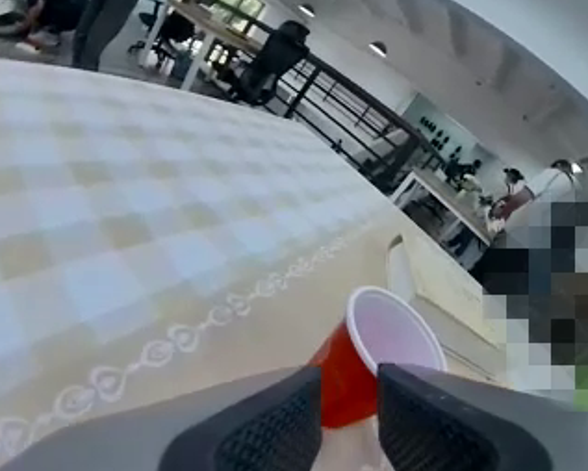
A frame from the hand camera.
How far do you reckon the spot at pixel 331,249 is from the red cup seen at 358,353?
~22.4cm
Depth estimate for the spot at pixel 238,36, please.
~242.5cm
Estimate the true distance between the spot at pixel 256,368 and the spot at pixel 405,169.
~267.1cm
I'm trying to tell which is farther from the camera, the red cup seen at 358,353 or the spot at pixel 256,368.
The spot at pixel 256,368
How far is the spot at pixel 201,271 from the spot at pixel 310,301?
~9.9cm
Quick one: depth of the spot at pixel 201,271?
~21.2cm
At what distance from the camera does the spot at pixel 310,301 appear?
~25.3cm
